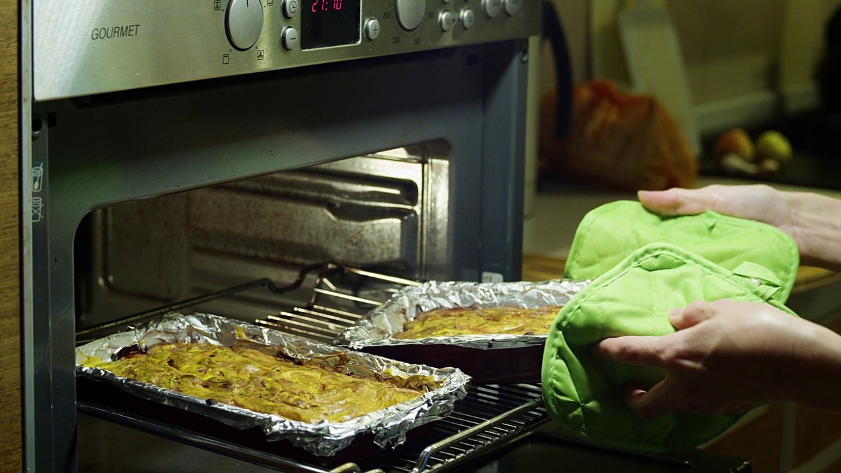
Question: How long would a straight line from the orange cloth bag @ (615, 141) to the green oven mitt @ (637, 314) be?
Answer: About 102.3 centimeters

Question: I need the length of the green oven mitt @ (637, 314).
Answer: About 20.1 centimeters

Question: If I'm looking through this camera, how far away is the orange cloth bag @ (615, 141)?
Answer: About 205.0 centimeters

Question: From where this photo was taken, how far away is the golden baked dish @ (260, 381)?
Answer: About 110.5 centimeters

